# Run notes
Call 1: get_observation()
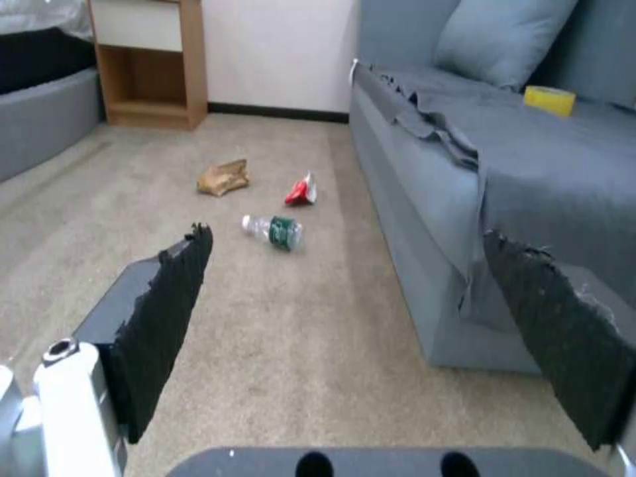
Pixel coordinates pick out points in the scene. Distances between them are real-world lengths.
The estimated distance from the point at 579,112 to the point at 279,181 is 37 inches.
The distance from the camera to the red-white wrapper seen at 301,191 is 42 inches.
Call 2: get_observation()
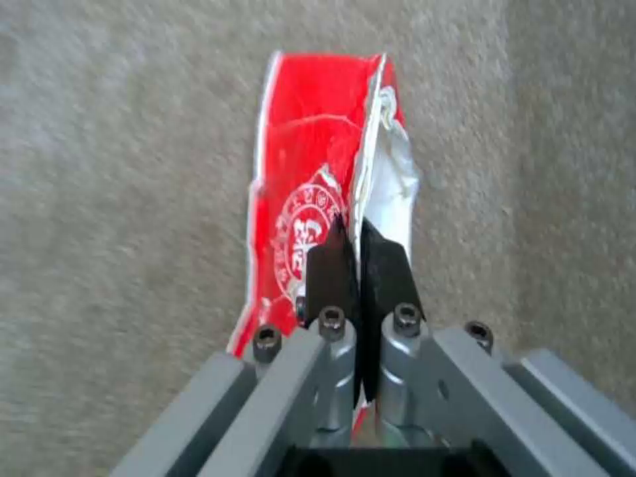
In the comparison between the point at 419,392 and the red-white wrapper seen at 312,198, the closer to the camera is the point at 419,392.
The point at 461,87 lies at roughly 8 inches from the camera.
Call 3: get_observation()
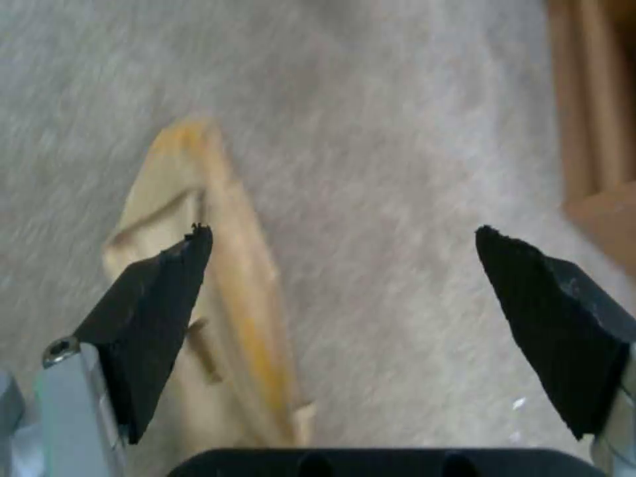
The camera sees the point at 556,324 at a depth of 3 inches.
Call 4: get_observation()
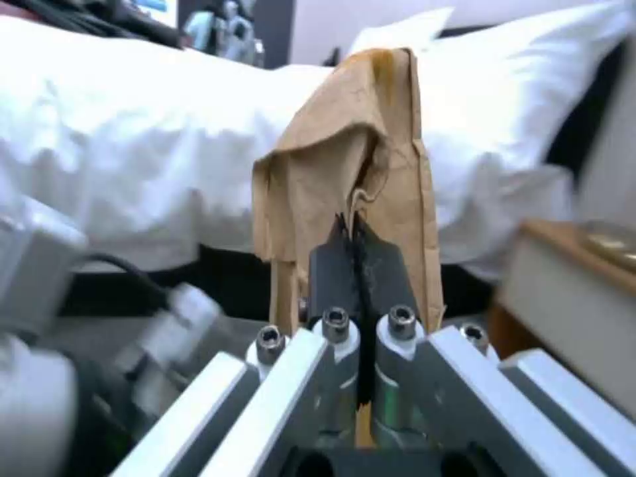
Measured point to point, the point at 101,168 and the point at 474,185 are 25 inches apart.
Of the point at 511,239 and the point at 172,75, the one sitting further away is the point at 511,239.
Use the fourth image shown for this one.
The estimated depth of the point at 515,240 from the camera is 30 inches.
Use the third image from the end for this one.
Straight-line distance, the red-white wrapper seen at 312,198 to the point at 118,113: 5 inches.
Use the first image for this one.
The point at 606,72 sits 39 inches from the camera.
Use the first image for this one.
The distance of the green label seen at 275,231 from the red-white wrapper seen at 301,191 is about 9 inches.
